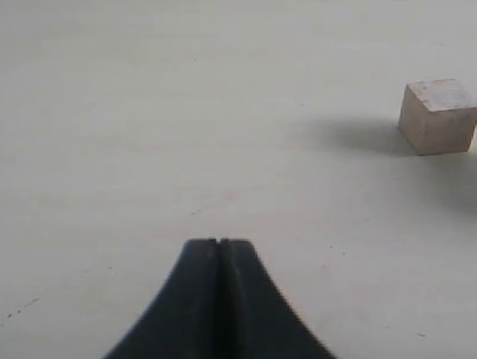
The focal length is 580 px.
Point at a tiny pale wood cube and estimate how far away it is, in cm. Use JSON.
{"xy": [439, 113], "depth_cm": 40.8}
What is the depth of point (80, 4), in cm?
65.3
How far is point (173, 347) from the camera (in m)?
0.077
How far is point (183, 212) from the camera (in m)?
0.381
